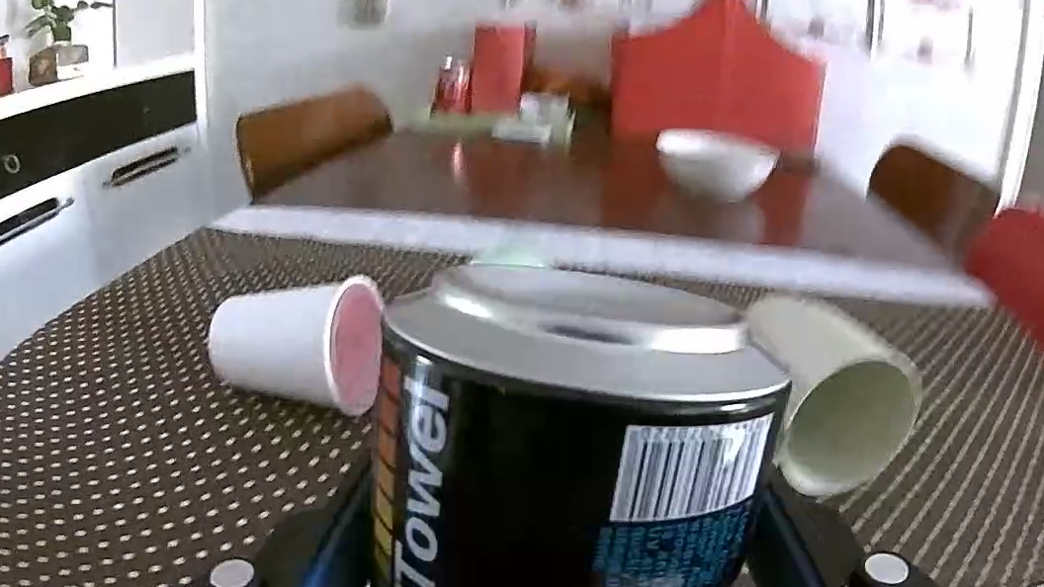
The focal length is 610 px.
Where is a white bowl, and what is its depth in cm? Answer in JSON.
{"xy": [716, 165], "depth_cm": 75.2}
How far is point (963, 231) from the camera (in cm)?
79.2
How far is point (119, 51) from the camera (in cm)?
132.3
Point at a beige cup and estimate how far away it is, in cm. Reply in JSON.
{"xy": [853, 387], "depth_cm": 28.7}
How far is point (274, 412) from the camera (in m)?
0.310
